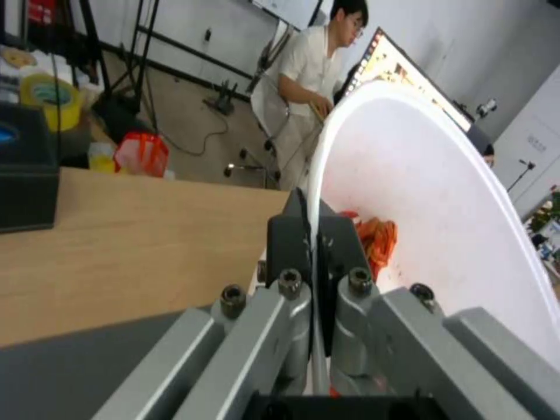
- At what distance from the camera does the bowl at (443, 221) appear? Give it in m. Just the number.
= 0.221
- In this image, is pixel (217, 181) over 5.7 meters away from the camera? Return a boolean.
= False
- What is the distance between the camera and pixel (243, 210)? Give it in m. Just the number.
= 0.795
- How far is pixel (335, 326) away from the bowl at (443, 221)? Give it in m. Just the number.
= 0.166
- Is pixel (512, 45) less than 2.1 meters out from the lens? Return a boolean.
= False
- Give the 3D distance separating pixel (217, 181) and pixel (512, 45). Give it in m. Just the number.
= 5.004
